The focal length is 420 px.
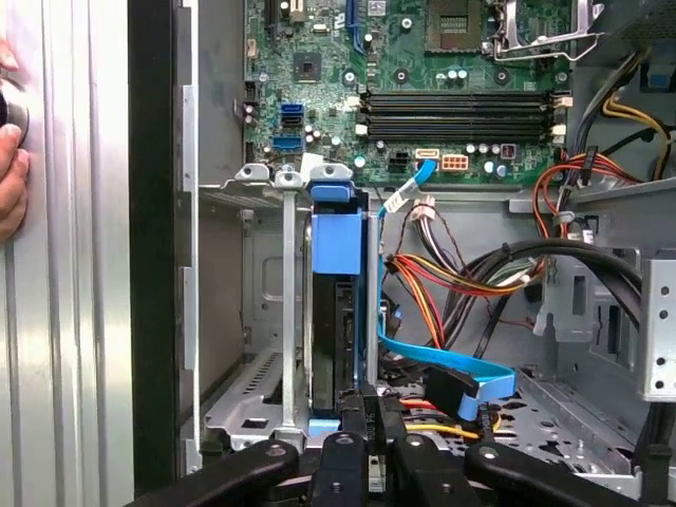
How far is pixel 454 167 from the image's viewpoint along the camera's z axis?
305 mm

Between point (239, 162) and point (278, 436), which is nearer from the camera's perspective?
point (278, 436)

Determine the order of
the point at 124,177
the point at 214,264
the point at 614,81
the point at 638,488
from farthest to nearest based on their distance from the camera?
the point at 124,177, the point at 614,81, the point at 214,264, the point at 638,488

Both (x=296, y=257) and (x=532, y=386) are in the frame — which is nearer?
(x=296, y=257)

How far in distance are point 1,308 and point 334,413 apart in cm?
33.3

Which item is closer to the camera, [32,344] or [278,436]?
[278,436]

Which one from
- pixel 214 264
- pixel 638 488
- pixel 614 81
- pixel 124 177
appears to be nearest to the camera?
pixel 638 488

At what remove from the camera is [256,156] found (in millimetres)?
321

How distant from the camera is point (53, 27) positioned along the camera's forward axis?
0.342 metres

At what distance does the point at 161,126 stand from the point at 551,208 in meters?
0.259

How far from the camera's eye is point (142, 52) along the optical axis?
0.548ft

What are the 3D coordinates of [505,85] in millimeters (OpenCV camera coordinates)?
(125, -130, 310)

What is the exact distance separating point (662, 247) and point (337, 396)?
18.1cm

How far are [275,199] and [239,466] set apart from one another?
17.2 cm

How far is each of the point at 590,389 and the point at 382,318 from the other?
5.98 inches

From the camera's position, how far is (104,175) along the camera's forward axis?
1.136 feet

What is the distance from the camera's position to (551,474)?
0.319 ft

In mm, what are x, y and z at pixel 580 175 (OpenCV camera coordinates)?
(163, -56, 278)

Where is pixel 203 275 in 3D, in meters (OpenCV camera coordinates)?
(-0.079, 0.010, 0.244)

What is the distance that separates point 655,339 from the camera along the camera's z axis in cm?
17.4

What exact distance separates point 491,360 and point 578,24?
252mm

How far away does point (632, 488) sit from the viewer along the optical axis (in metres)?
0.173

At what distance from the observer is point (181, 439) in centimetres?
18.0
